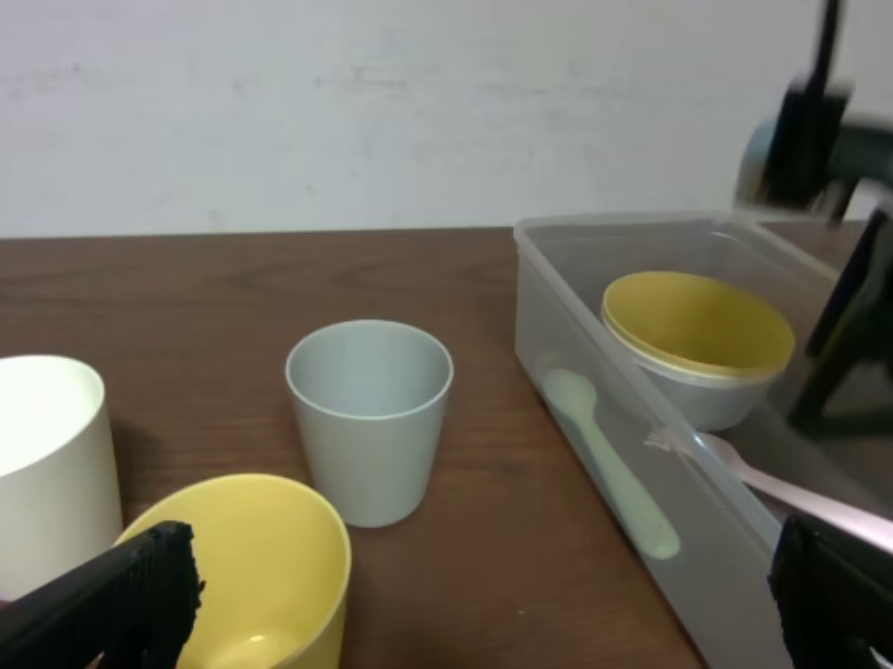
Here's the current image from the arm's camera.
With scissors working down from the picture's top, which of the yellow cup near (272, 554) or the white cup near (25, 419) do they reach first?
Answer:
the white cup
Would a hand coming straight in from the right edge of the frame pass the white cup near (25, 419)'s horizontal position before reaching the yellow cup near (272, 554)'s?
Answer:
no
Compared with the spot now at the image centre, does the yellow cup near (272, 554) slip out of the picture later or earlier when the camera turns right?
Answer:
earlier
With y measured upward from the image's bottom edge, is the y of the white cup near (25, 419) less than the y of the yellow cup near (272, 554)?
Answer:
no
